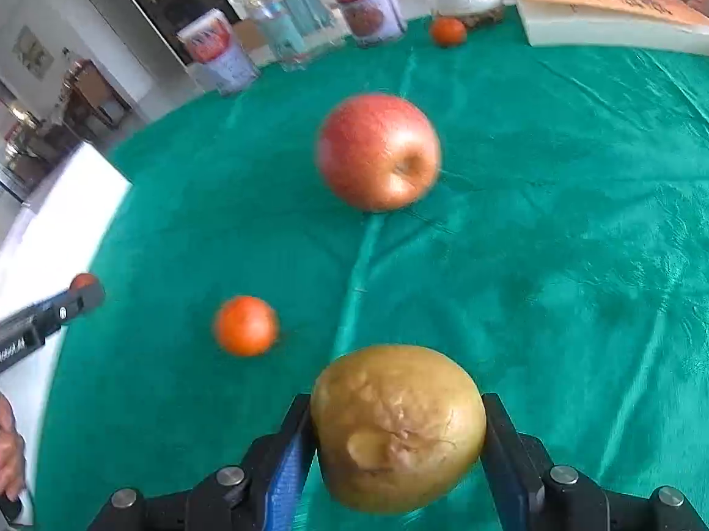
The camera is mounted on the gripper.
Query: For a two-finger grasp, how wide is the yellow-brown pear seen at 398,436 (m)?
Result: Maybe 0.044 m.
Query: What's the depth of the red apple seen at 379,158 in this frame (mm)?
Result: About 181 mm.
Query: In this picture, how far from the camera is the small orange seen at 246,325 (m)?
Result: About 0.180 m from the camera.
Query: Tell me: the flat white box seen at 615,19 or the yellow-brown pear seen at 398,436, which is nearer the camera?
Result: The yellow-brown pear is in front.
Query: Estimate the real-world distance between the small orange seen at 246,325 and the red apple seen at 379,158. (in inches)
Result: That's roughly 4.3 in.
